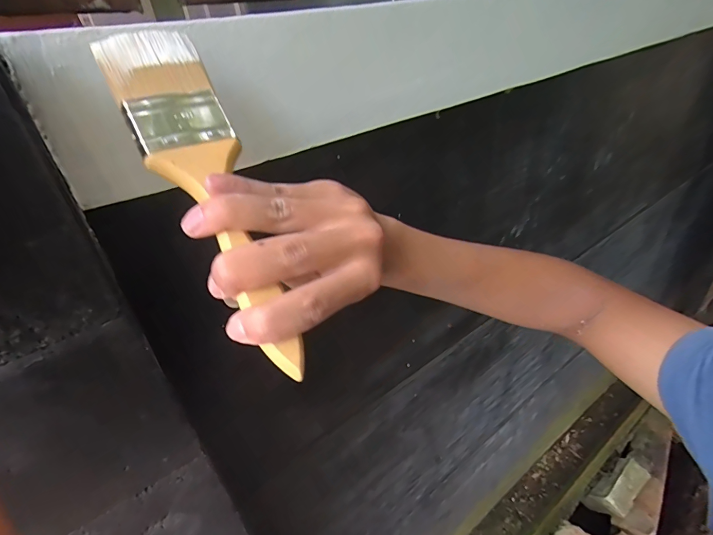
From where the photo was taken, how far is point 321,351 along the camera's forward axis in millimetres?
495

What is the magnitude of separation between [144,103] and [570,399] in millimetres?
1381

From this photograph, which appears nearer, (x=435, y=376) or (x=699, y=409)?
(x=699, y=409)

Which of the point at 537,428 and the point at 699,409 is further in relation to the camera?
the point at 537,428

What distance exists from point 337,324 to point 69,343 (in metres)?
0.315

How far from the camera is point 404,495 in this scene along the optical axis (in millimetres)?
830

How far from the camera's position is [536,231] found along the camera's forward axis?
2.342ft

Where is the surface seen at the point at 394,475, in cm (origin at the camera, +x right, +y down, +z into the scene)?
(7.6, 41.9, 75.6)

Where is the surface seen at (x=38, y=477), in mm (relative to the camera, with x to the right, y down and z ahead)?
(-203, 134, 239)

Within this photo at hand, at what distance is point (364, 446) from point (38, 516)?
18.63 inches

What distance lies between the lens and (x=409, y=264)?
0.276m

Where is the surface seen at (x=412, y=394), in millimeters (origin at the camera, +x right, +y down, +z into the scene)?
(101, 226, 669)

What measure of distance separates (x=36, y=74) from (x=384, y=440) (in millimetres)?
674

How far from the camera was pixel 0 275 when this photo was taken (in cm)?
18.7

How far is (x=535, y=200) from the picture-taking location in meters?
0.637

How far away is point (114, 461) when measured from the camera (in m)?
0.270

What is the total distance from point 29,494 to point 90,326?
0.406 feet

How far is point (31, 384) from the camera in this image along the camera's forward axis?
216 millimetres

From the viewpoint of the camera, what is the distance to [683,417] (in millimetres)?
246

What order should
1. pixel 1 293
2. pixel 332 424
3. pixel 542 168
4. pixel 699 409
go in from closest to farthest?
1. pixel 1 293
2. pixel 699 409
3. pixel 332 424
4. pixel 542 168

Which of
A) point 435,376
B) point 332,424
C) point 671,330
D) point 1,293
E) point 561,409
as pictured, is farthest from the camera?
point 561,409
